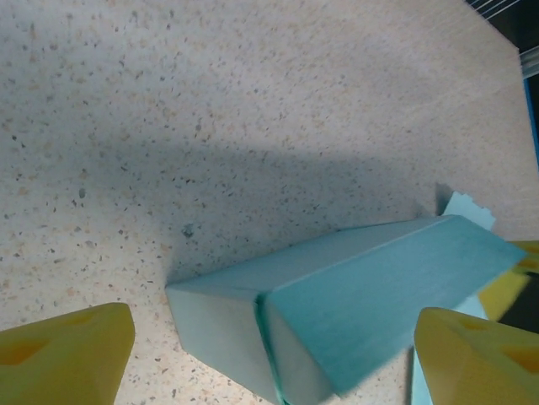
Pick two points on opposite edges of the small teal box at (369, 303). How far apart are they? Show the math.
Actual size ≈ 18.3 cm
Opposite edges: (198, 358), (525, 254)
Size in the image = sqrt((525 - 198)^2 + (358 - 254)^2) = 343 px
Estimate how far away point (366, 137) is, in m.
0.328
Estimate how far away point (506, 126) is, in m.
0.542
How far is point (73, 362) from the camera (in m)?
0.068
